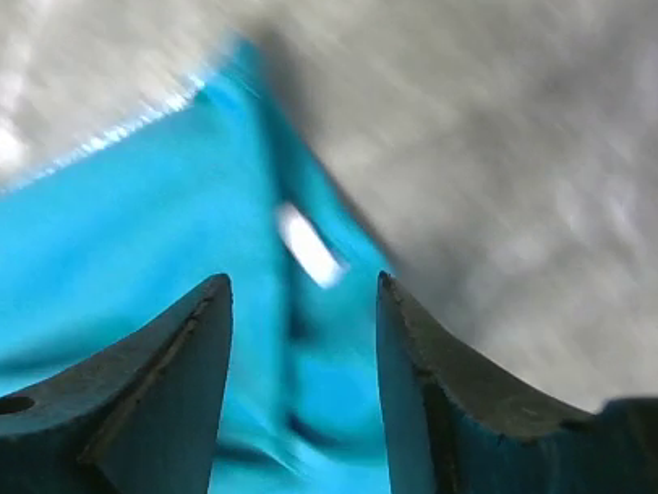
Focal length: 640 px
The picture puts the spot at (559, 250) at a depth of 214 millimeters.
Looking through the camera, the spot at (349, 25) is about 199 millimeters away.
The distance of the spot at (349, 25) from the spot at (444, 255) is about 83 millimeters.
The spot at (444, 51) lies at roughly 198 millimeters from the camera.
